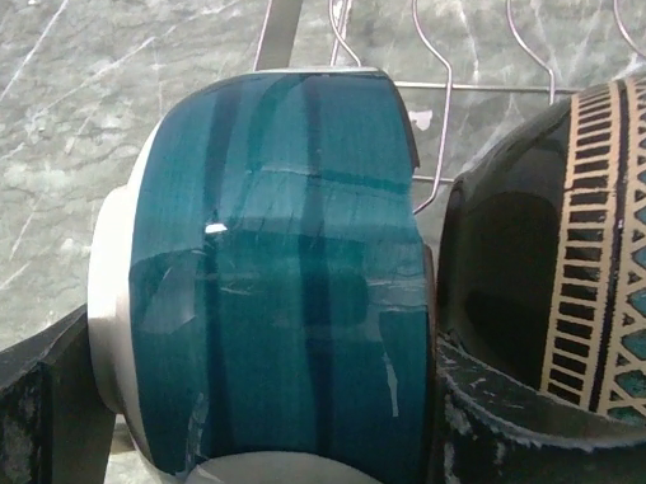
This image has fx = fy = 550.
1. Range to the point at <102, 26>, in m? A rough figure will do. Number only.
0.34
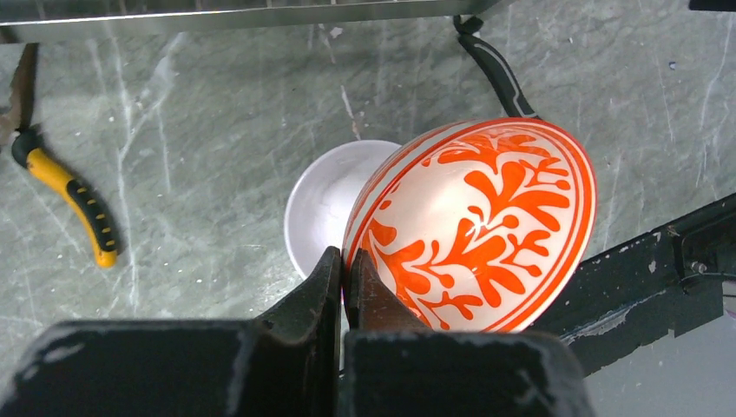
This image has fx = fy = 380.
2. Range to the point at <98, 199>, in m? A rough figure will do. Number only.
0.25
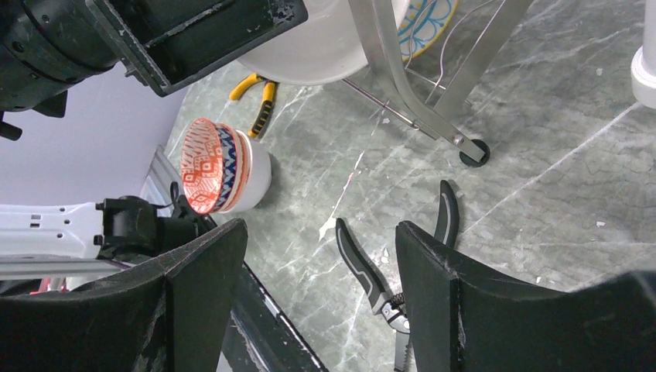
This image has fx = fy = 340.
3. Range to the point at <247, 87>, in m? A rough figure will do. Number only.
0.54
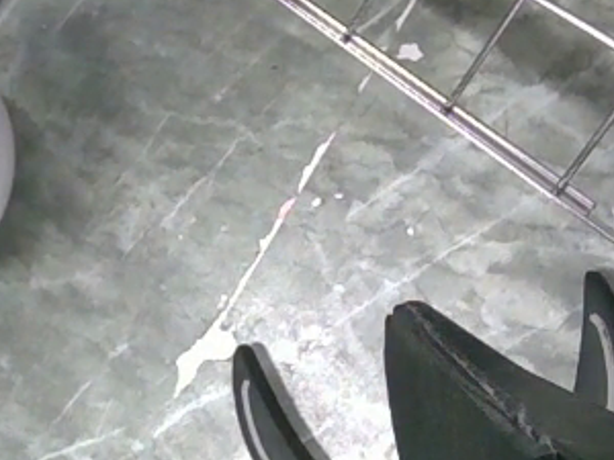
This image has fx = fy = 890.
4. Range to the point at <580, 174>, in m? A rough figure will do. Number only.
0.28
